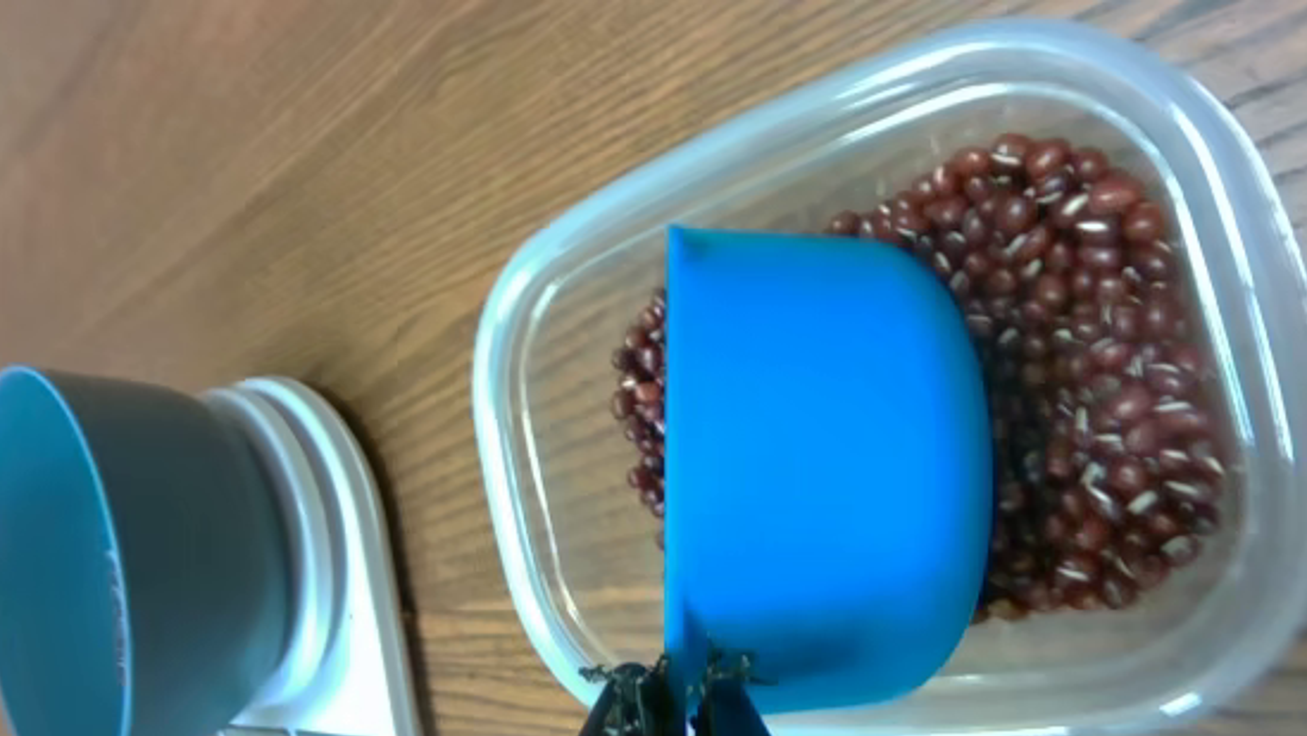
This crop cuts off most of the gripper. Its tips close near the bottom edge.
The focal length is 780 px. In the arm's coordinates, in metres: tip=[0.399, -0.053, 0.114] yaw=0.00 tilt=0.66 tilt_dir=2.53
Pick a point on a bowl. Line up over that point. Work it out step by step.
Bowl: at (1143, 115)
Going straight down, the gripper lands at: (955, 535)
Offset right in the image: about 0.043 m
Offset up in the image: about 0.077 m
Image right, in the arm's axes = (cos(yaw), sin(yaw)) = (cos(0.00), sin(0.00)) = (1.000, 0.000)
Image up, in the arm's axes = (-sin(yaw), cos(yaw)) = (0.000, 1.000)
Move = offset right * image right + offset up * image up = 0.043 * (1.000, 0.000) + 0.077 * (0.000, 1.000) = (0.043, 0.077) m
New position = tip + move = (0.399, -0.053) + (0.043, 0.077) = (0.442, 0.024) m
Distance to move = sqrt(0.043^2 + 0.077^2) = 0.088 m
Already lined up (within 0.02 m)? 0.088 >= 0.02, so no
